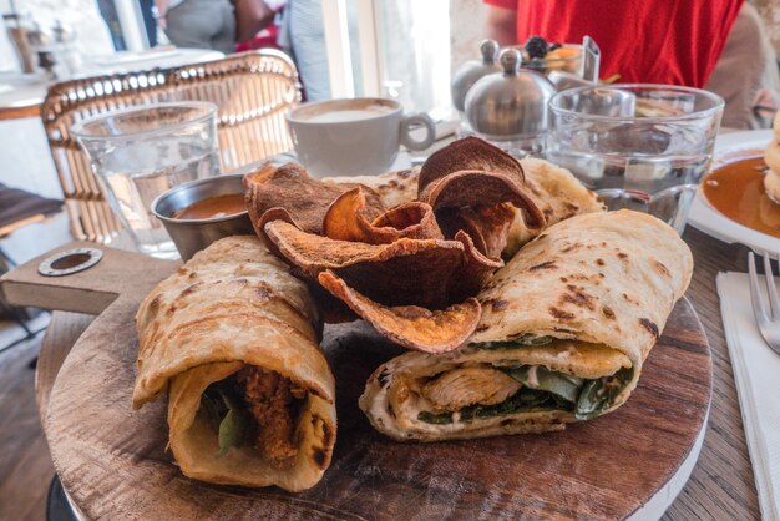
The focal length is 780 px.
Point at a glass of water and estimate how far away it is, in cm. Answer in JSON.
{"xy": [637, 143], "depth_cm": 45.5}
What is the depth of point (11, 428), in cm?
75.4
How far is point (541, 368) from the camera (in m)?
0.32
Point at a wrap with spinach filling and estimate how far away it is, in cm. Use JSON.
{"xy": [545, 335], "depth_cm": 31.5}
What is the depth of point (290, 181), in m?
0.39
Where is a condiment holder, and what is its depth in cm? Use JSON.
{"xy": [511, 105], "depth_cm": 55.5}
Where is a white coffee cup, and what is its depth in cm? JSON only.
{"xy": [354, 135], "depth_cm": 51.0}
